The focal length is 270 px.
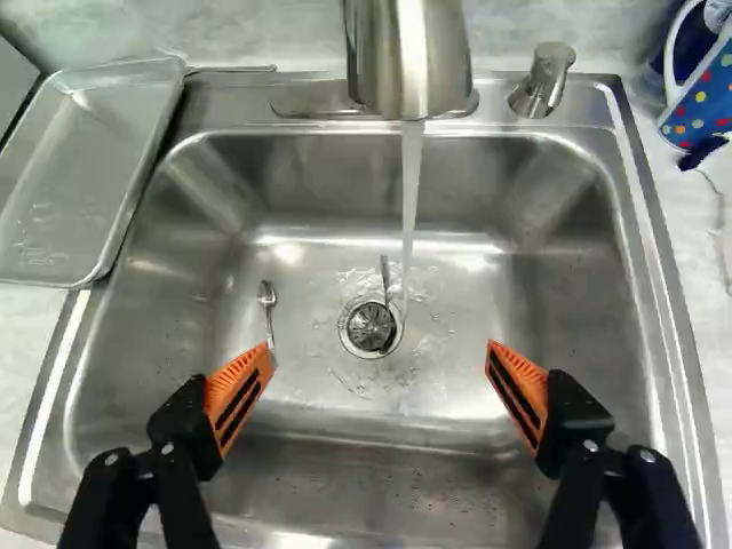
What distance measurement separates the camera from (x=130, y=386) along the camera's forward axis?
31.2cm

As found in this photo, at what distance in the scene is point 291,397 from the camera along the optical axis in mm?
452

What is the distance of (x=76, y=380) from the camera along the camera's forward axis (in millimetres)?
265

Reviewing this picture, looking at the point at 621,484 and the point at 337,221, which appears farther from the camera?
the point at 337,221

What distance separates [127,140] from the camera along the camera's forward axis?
13.70 inches

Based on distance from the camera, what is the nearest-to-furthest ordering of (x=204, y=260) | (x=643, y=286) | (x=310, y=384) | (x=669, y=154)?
1. (x=643, y=286)
2. (x=669, y=154)
3. (x=204, y=260)
4. (x=310, y=384)

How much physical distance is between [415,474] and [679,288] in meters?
0.350

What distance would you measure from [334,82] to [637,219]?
15.13 inches

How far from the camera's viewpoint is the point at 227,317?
1.529ft

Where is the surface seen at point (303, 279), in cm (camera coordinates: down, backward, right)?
(-1.4, -49.9, -13.3)

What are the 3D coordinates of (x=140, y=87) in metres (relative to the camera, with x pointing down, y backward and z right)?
(-0.285, -0.372, -0.336)

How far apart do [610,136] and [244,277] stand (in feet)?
1.842

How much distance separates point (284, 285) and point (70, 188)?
0.302 meters

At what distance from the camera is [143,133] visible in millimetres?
348

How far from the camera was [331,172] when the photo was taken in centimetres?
38.9

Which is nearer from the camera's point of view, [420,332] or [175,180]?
[175,180]

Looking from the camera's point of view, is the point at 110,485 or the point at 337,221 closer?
the point at 110,485

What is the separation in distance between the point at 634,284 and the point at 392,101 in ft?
0.951

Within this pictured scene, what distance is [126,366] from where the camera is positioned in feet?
1.009

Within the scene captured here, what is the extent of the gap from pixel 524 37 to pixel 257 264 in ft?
1.681

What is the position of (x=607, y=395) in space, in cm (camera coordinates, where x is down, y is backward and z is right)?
(10.6, -26.3, 22.7)

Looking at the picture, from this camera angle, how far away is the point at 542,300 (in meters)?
0.388

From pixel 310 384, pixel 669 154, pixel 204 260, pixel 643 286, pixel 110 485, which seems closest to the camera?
pixel 110 485
